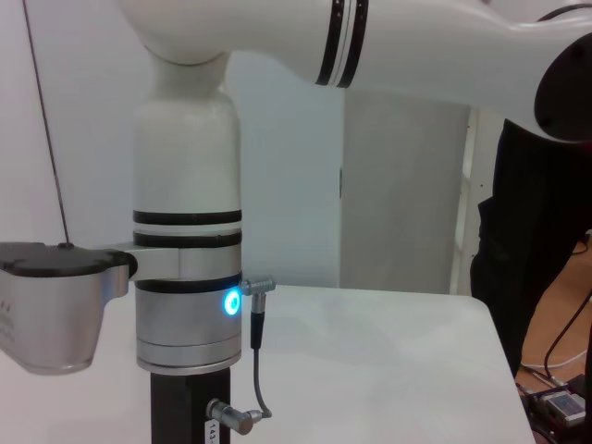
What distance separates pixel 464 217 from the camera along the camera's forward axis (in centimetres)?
176.3

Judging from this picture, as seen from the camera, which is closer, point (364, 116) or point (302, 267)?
point (302, 267)

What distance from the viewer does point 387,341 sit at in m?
0.67

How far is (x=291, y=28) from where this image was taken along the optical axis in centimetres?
28.5

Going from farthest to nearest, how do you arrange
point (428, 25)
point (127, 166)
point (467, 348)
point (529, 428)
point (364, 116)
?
point (364, 116)
point (127, 166)
point (467, 348)
point (529, 428)
point (428, 25)

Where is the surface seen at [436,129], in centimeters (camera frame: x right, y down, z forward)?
(44.3, -28.7, 171.2)

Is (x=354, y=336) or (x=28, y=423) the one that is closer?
(x=28, y=423)

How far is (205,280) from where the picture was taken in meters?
0.32

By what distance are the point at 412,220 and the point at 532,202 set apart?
798mm

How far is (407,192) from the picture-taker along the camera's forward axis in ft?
5.84

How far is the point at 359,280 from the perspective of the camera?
6.262ft

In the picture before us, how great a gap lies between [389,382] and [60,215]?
0.50 meters

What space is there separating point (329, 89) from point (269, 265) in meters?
0.26

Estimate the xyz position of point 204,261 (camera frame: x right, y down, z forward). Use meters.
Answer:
(-0.048, 0.021, 0.321)

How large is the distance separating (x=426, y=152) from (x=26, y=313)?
1594 millimetres

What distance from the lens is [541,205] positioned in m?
1.01

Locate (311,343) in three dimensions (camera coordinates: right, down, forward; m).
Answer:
(0.025, 0.141, 0.666)

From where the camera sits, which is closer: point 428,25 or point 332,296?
point 428,25

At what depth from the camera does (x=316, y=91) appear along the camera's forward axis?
2.370ft

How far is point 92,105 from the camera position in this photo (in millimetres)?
742

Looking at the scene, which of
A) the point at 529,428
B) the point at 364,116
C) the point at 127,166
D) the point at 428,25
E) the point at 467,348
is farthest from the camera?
the point at 364,116

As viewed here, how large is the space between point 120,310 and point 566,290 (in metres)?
1.97

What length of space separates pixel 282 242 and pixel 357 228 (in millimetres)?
1059
